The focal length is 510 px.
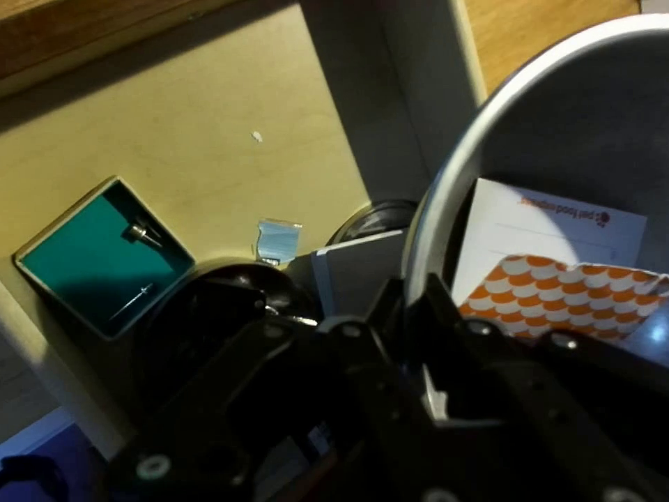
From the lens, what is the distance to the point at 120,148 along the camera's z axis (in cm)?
28.9

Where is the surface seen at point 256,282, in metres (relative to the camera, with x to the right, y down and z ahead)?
(-0.054, 0.022, 0.347)

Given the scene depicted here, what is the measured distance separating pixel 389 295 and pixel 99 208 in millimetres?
201

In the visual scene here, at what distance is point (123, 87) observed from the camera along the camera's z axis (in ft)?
0.93

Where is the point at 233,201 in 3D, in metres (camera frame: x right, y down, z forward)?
(-0.066, -0.032, 0.333)

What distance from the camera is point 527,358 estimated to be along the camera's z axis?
0.398ft

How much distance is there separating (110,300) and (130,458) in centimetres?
23.2

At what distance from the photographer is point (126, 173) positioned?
0.29 metres

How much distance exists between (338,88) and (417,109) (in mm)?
61

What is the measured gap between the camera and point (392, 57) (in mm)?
362

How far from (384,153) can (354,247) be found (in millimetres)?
73

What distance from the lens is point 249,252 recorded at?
35.0cm

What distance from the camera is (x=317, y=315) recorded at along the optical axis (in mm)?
373

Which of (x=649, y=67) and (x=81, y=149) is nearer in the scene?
(x=649, y=67)

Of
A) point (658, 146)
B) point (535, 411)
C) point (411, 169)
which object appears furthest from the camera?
point (411, 169)

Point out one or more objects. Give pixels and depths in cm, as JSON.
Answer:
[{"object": "bowl", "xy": [624, 132], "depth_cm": 19.2}, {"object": "green-lined box", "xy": [93, 258], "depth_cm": 28.5}]

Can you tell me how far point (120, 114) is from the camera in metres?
0.28

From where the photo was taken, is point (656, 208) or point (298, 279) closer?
point (656, 208)
